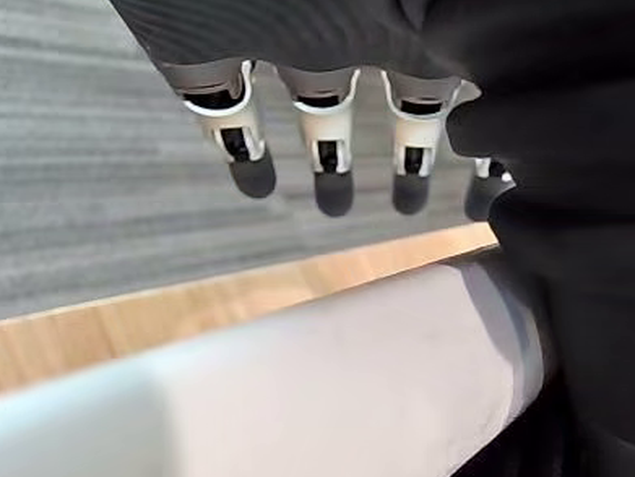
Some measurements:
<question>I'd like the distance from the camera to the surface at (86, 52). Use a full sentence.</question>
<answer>Measured from the camera, the surface at (86, 52) is 704 mm away.</answer>
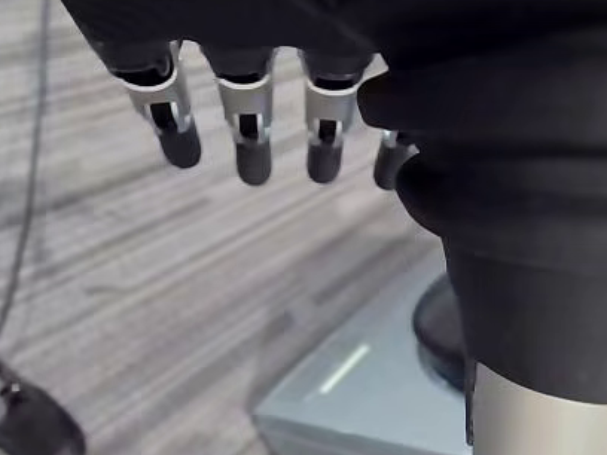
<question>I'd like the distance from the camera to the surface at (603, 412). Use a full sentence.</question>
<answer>Measured from the camera, the surface at (603, 412) is 72 mm away.</answer>
